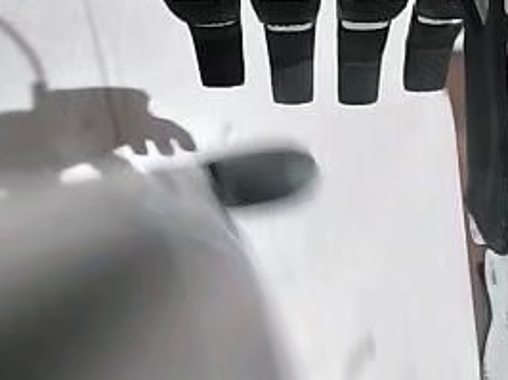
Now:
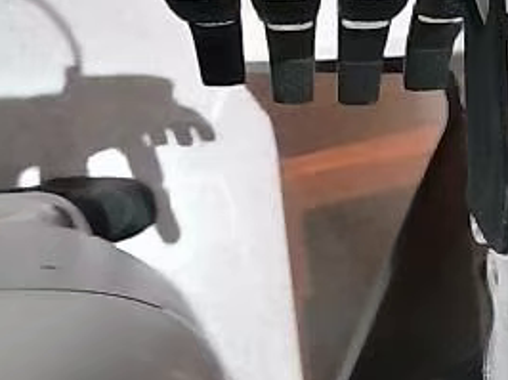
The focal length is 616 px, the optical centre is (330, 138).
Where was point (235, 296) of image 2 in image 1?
[415, 229]
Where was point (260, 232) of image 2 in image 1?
[434, 171]
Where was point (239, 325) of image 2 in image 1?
[419, 255]
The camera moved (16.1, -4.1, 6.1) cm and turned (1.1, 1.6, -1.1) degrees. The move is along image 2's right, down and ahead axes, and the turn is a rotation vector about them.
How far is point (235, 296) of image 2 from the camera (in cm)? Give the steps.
Same point in image 1: (415, 229)
Lens distortion: small
With the camera's turn undone = (415, 229) rotated by (-1.1, -1.6, 1.1) degrees = (396, 242)
Parallax in x = 396 - 235 = 161 px
Pixels from centre = 396 - 330 = 66 px
Depth = (focal length * move right - pixels from centre * move ahead) / parallax = (616 * 16.1 - 66 * 6.1) / 161 = (9917.6 - 402.6) / 161 = 9515 / 161 = 59.1 cm
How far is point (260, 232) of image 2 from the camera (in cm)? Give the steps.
Same point in image 1: (434, 171)
Lens distortion: small
With the camera's turn undone = (434, 171) rotated by (-1.1, -1.6, 1.1) degrees = (416, 185)
Parallax in x = 416 - 260 = 156 px
Pixels from centre = 416 - 330 = 86 px
Depth = (focal length * move right - pixels from centre * move ahead) / parallax = (616 * 16.1 - 86 * 6.1) / 156 = (9917.6 - 524.6) / 156 = 9393 / 156 = 60.2 cm
